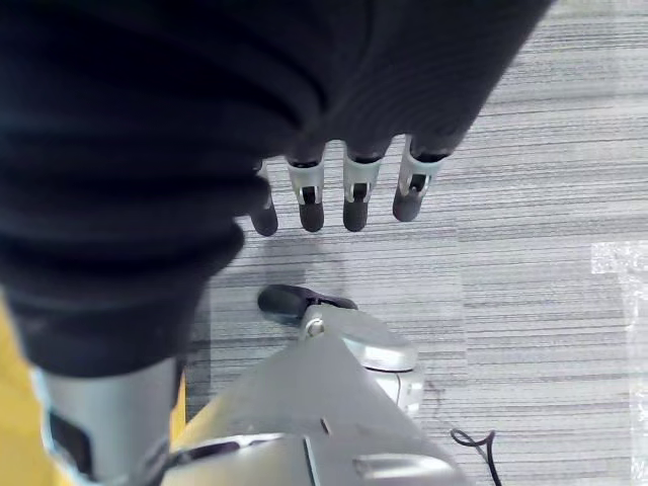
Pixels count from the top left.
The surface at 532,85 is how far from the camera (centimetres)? 55.6 cm
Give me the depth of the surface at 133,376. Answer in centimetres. 6.2 cm
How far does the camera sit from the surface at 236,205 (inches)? 2.4 in
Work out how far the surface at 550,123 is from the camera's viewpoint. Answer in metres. 0.552 m
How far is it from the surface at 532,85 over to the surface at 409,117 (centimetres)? 65.0 cm
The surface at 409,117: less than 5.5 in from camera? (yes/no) Yes
